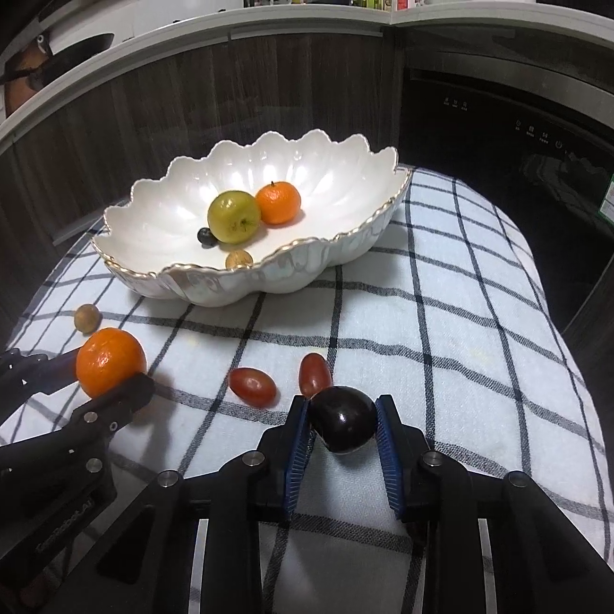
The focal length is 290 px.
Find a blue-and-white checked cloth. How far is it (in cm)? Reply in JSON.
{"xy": [438, 320], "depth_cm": 19.0}
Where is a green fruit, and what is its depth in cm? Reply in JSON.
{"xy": [234, 216], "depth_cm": 21.7}
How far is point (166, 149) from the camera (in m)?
0.487
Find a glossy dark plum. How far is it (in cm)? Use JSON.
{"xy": [341, 414], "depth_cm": 10.8}
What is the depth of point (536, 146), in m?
0.307
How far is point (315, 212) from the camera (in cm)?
28.3
